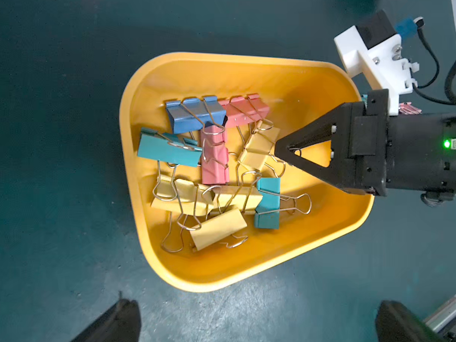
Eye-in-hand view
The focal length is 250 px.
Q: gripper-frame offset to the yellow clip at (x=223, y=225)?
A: 3.2 centimetres left, 5.3 centimetres down, 11.9 centimetres forward
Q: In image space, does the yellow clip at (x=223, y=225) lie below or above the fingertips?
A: above
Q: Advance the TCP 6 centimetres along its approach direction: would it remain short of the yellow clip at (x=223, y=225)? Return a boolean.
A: true
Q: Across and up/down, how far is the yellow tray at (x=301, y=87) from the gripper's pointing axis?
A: 4.7 centimetres right, 4.0 centimetres up
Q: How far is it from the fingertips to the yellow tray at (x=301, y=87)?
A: 23.7 centimetres
